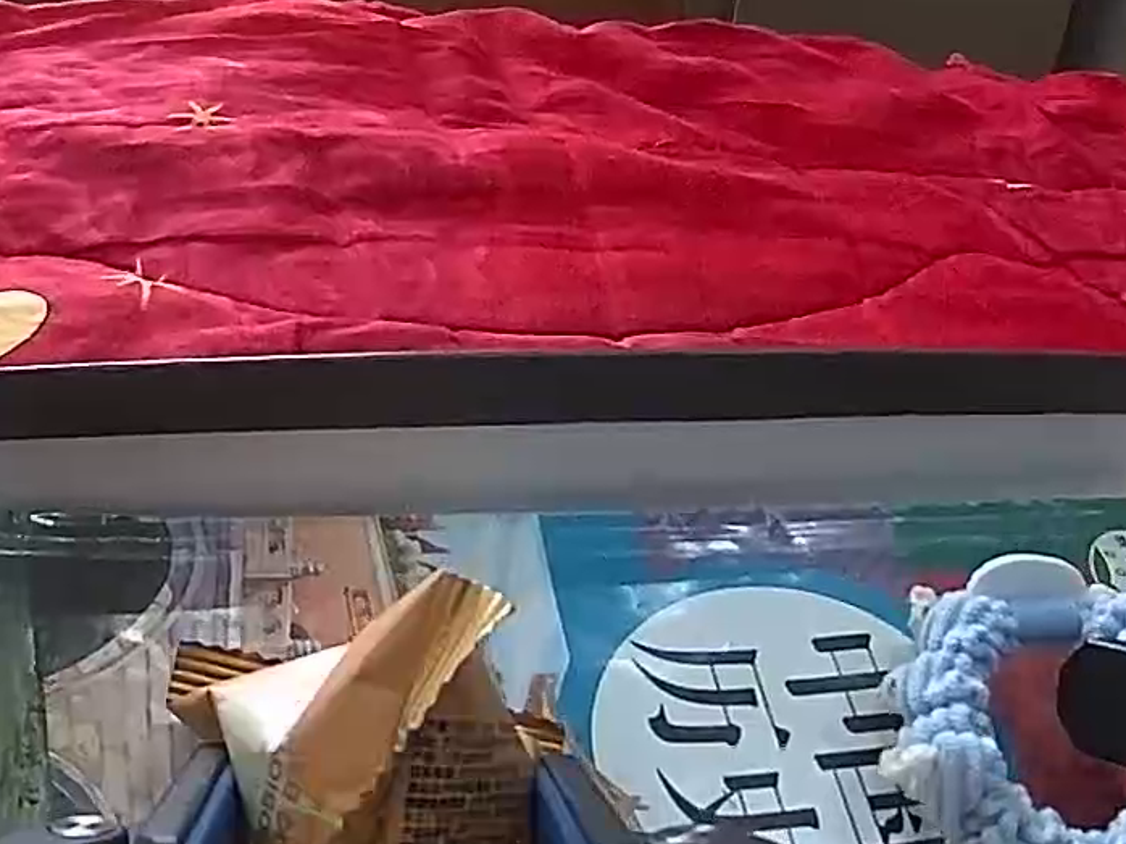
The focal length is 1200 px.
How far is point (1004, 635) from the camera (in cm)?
17.7
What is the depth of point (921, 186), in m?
0.37
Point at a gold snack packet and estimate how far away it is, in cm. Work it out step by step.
Position in the image: (384, 768)
Edge pixels: (252, 831), (530, 764)
Size in the image = √((530 - 252)² + (831 - 764)²) = 286 px
True size ≈ 3.4 cm
Depth = focal length × true size / size in the image = 1200 × 3.4 / 286 = 14.3 cm
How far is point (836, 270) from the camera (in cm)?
31.7
